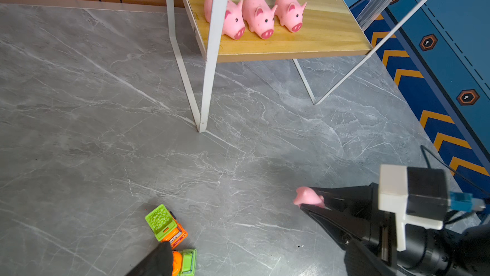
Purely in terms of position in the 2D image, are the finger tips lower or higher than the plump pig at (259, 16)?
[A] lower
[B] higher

A

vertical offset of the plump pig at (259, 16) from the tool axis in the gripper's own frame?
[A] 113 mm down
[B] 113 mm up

B

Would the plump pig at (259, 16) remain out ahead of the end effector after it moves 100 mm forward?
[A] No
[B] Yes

B

